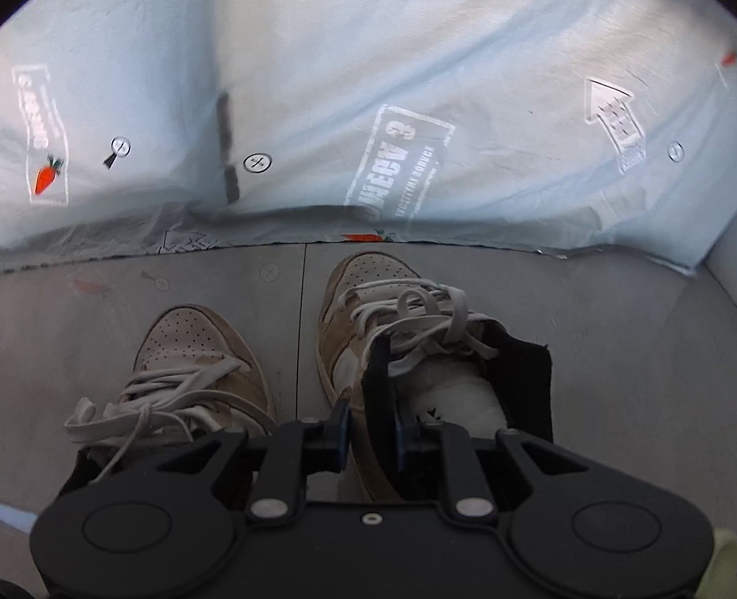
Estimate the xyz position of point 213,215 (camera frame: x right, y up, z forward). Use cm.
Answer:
(-18.0, 10.0, 37.2)

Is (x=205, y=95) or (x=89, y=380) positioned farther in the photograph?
(x=205, y=95)

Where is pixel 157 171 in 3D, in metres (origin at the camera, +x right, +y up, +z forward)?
(-0.253, 0.157, 0.346)

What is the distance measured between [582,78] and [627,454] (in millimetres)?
377

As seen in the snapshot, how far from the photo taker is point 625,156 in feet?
1.05

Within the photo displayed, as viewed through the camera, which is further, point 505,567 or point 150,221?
point 150,221

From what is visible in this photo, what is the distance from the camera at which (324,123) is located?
321 millimetres

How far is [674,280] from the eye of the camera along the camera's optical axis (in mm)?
416

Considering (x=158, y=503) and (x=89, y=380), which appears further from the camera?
(x=89, y=380)

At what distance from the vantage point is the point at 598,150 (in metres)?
0.32

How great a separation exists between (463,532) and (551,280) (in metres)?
0.37

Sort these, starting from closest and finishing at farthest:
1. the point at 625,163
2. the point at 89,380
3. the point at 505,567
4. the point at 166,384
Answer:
the point at 505,567
the point at 166,384
the point at 89,380
the point at 625,163

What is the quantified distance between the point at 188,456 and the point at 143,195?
1.332 feet

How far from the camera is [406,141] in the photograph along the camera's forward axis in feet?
1.12

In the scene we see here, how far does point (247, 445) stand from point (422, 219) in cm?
34.9

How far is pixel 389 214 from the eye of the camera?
39.4 centimetres

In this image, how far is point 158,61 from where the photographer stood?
0.24m

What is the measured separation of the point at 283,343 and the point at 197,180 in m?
0.23

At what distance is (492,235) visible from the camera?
0.40 meters

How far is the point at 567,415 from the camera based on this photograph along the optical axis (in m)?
0.24

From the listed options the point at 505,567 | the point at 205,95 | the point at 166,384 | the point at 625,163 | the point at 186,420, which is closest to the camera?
the point at 505,567

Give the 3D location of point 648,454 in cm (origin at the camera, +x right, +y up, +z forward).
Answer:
(24.3, -12.9, 20.7)

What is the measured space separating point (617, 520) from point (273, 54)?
0.37m
